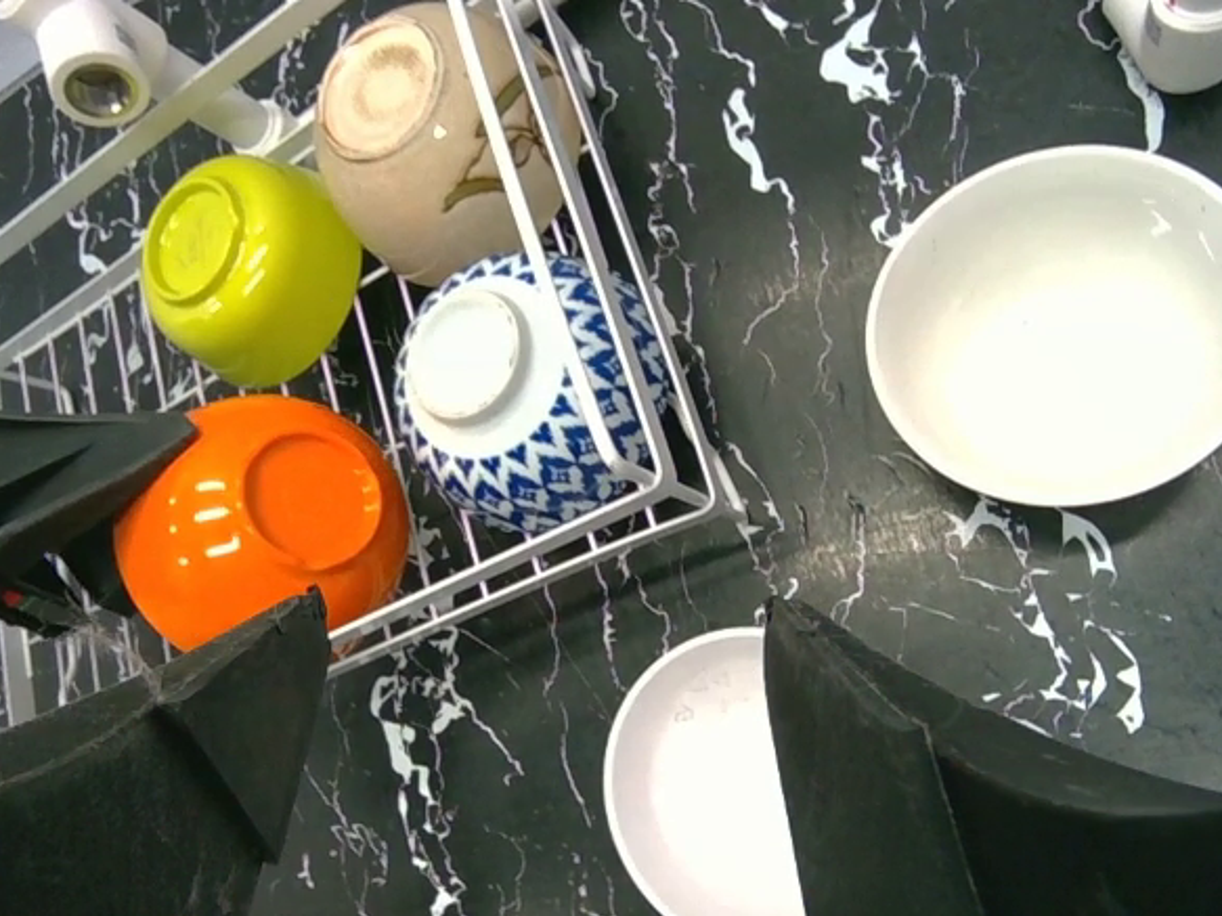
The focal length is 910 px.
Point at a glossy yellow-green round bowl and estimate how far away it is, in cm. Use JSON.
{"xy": [248, 252], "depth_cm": 39.5}
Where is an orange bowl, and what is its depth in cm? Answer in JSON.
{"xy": [273, 514], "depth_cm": 32.7}
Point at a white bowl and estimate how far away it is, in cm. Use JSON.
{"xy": [1076, 304], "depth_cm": 32.2}
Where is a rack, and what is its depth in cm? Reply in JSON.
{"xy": [353, 382], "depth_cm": 47.9}
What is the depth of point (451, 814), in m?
0.421
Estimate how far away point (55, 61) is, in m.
0.360
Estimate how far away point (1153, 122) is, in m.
0.331
